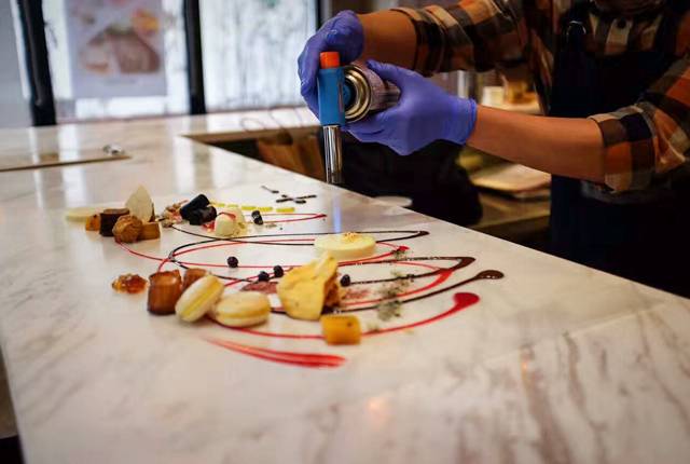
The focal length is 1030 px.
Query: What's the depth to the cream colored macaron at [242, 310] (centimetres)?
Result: 87.5 centimetres
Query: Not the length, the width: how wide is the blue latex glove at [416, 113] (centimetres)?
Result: 8.4 centimetres
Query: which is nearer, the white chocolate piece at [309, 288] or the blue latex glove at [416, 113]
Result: the white chocolate piece
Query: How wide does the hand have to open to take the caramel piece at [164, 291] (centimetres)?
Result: 2.8 centimetres
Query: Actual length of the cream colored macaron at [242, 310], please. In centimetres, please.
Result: 5.2 centimetres
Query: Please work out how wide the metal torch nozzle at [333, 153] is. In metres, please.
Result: 0.019 metres
